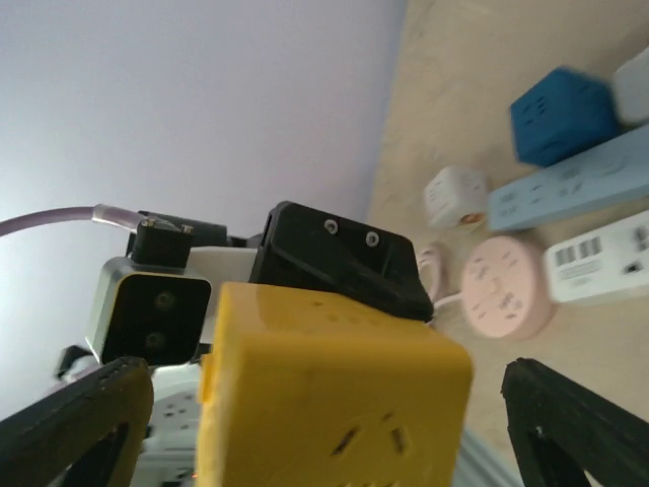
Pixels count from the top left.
**Question:** The yellow cube socket at [330, 391] doesn't move. Which way, right or left, does the light blue power strip at [604, 177] need to travel in the image to reach it?
**Answer:** Left

**Question:** How do I get the yellow cube socket at [330, 391] to the location of the white power strip at [600, 266]? Answer in camera directions: left/right, up/down, forward/back.
**Answer:** 0.203 m right, 0.014 m up and 0.205 m forward

**Question:** Determine whether the dark blue cube socket at [564, 117] must be displaced right or left in the image frame to align with the gripper.
**Answer:** Left

